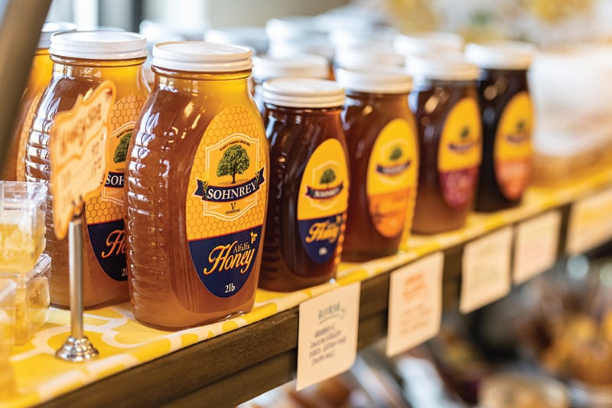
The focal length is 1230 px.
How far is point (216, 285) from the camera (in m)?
0.82
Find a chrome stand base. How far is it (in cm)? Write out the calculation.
Pixel: (77, 350)
Endpoints: (55, 352), (96, 350)
Apparent size = sqrt((96 - 55)^2 + (352 - 350)^2) = 41 px
True size ≈ 2.6 cm
Depth = focal length * true size / apparent size = 1230 * 2.6 / 41 = 78.0 cm
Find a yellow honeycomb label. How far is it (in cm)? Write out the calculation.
Pixel: (228, 200)
Endpoints: (219, 296), (237, 105)
Apparent size = sqrt((237 - 219)^2 + (296 - 105)^2) = 192 px
True size ≈ 12.7 cm
Depth = focal length * true size / apparent size = 1230 * 12.7 / 192 = 81.4 cm
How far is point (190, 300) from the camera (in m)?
0.82
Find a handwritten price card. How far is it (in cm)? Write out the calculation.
Pixel: (78, 153)
Endpoints: (56, 236), (102, 83)
Apparent size = sqrt((102 - 56)^2 + (236 - 83)^2) = 160 px
True size ≈ 9.4 cm
Depth = focal length * true size / apparent size = 1230 * 9.4 / 160 = 72.3 cm
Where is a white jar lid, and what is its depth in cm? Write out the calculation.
Pixel: (201, 57)
Endpoints: (153, 54), (250, 59)
Apparent size = sqrt((250 - 153)^2 + (59 - 54)^2) = 97 px
True size ≈ 6.3 cm
Depth = focal length * true size / apparent size = 1230 * 6.3 / 97 = 79.9 cm
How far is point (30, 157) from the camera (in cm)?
81.8
